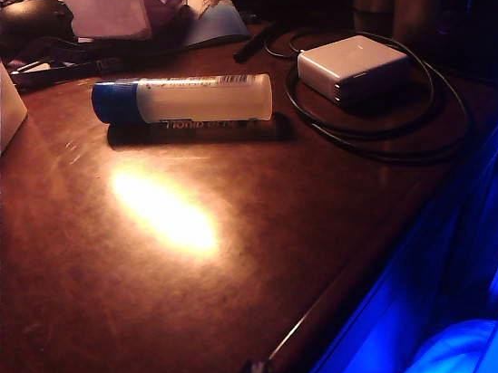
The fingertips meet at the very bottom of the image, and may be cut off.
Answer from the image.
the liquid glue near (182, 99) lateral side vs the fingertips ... Left.
